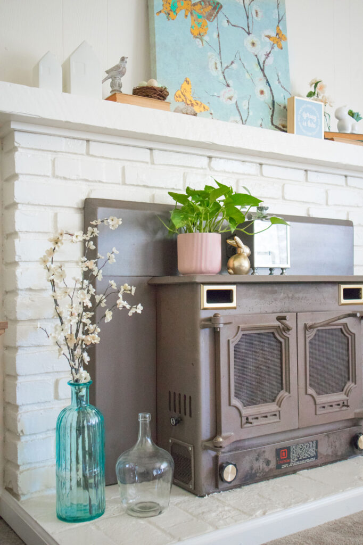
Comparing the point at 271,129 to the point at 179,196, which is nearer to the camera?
the point at 179,196

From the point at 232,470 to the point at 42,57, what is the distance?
1.63 meters

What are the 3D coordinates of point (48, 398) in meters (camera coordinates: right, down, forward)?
(-0.48, 0.45, 1.88)

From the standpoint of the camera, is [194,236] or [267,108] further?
[267,108]

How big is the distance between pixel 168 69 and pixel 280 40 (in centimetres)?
70

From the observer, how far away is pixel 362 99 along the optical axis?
2902 millimetres

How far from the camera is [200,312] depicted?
1.79 meters

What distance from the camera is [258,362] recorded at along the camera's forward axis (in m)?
1.89

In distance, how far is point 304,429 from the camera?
2016 millimetres

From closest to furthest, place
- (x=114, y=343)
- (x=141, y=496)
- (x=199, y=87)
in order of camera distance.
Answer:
1. (x=141, y=496)
2. (x=114, y=343)
3. (x=199, y=87)

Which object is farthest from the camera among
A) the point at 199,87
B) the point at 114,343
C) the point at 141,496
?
the point at 199,87

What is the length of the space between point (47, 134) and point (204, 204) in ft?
2.07

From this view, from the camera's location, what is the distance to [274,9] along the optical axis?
8.39 feet

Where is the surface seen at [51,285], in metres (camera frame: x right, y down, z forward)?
(-0.43, 0.04, 1.73)

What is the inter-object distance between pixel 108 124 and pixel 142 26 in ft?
1.98

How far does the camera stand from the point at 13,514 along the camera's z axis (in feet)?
5.83

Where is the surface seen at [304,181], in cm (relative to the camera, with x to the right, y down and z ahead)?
(60, -44, 253)

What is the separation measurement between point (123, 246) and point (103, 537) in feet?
3.24

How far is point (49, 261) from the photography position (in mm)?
1889

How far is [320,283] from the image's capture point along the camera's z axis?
6.84 feet

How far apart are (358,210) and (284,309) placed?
1024 mm

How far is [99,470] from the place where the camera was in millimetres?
1662
